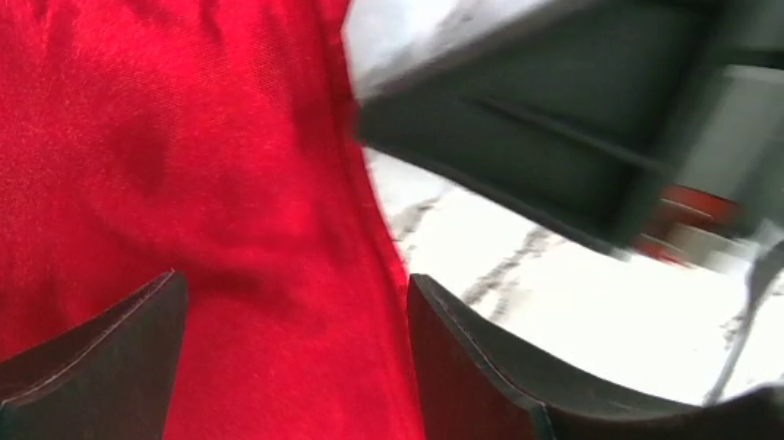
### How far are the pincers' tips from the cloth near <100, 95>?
8.2 cm

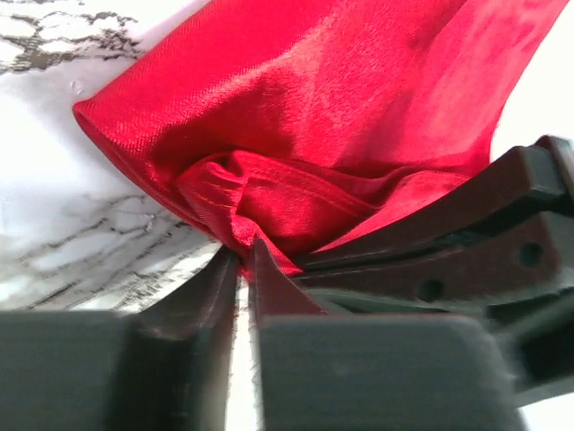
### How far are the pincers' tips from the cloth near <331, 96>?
6.8 cm

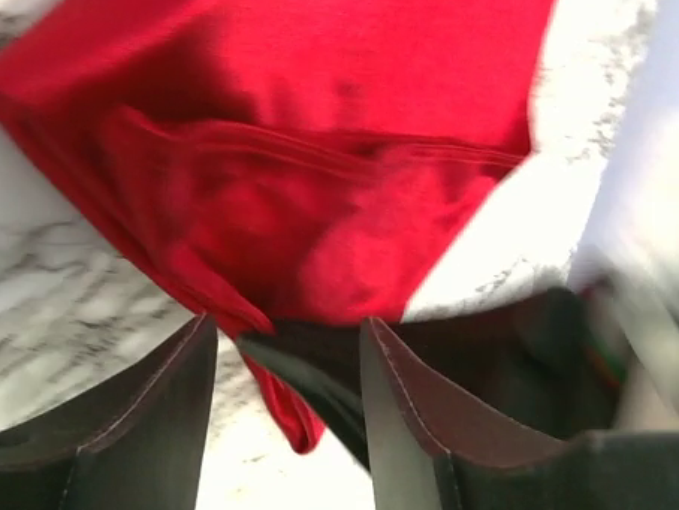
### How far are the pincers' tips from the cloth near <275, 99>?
8.4 cm

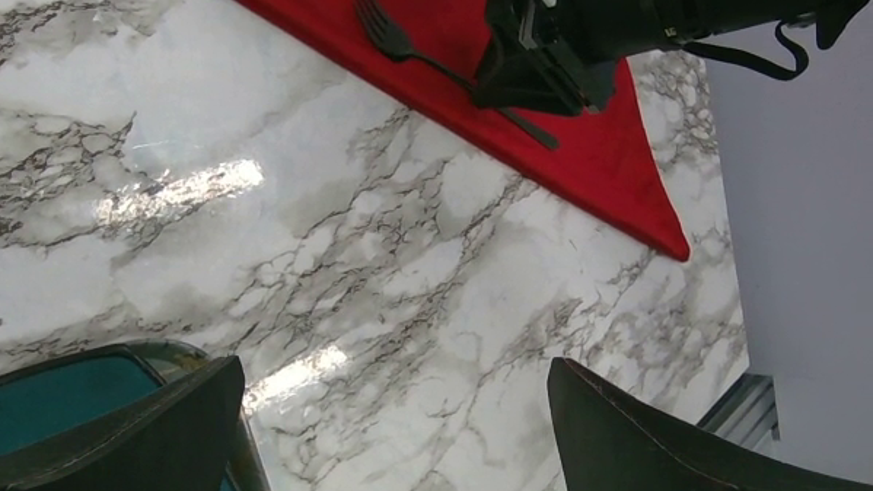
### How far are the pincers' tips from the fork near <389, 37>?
27.3 cm

